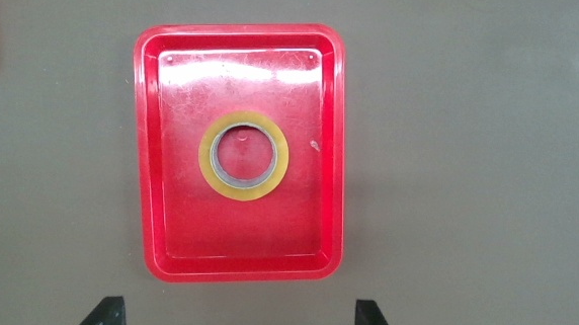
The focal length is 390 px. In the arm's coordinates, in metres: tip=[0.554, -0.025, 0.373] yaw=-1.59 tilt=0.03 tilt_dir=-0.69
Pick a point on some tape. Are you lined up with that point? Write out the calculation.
Tape: pixel (239, 189)
Spot straight below the gripper: (253, 190)
Error right in the picture ≈ -0.018 m
Error up in the picture ≈ 0.001 m
Picture right, in the arm's axes = (cos(yaw), sin(yaw)) = (cos(-1.59), sin(-1.59)) = (-0.019, -1.000)
Picture up, in the arm's axes = (-sin(yaw), cos(yaw)) = (1.000, -0.019)
Move = error right * picture right + error up * picture up = -0.018 * (-0.019, -1.000) + 0.001 * (1.000, -0.019) = (0.001, 0.018) m
Target = tip + move = (0.554, -0.025) + (0.001, 0.018) = (0.555, -0.007) m
Length of the move = sqrt(0.001^2 + 0.018^2) = 0.018 m
Lined up (within 0.02 m)? 0.018 < 0.02, so yes
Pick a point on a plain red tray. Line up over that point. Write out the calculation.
Plain red tray: pixel (198, 73)
Spot straight below the gripper: (253, 190)
Error right in the picture ≈ -0.071 m
Error up in the picture ≈ 0.150 m
Picture right, in the arm's axes = (cos(yaw), sin(yaw)) = (cos(-1.59), sin(-1.59)) = (-0.019, -1.000)
Picture up, in the arm's axes = (-sin(yaw), cos(yaw)) = (1.000, -0.019)
Move = error right * picture right + error up * picture up = -0.071 * (-0.019, -1.000) + 0.150 * (1.000, -0.019) = (0.151, 0.068) m
Target = tip + move = (0.554, -0.025) + (0.151, 0.068) = (0.705, 0.043) m
Length of the move = sqrt(0.151^2 + 0.068^2) = 0.166 m
Already lined up (within 0.02 m)? 0.166 >= 0.02, so no
